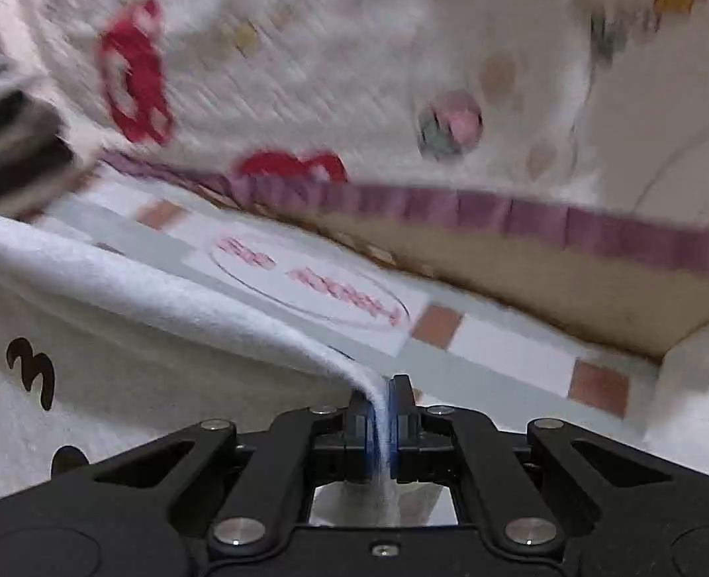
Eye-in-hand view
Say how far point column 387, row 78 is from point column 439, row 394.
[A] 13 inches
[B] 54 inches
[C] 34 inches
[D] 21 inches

A

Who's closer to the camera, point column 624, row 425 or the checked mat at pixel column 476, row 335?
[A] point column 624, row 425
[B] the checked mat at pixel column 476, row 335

A

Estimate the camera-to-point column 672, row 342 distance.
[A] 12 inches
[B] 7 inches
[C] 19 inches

C

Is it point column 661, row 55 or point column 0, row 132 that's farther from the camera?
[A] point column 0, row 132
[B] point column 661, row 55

A

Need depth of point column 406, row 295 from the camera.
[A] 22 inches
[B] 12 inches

A

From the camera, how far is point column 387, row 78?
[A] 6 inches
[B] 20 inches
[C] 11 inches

B

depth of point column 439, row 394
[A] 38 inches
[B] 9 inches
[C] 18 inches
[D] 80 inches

C

